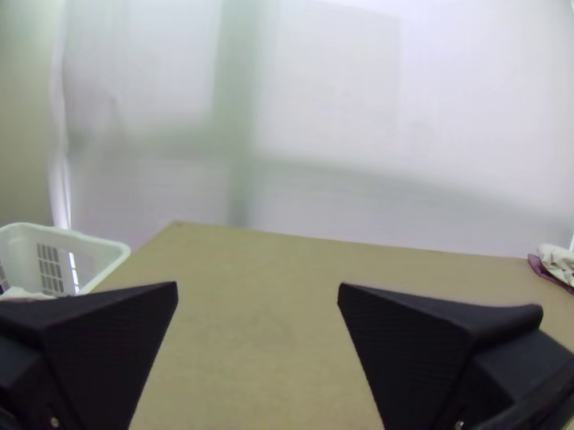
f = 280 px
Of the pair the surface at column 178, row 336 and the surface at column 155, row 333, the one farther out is the surface at column 178, row 336.
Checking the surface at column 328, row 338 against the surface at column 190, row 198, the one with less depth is the surface at column 328, row 338.
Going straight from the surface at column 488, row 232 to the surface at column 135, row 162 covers 38.8 in.
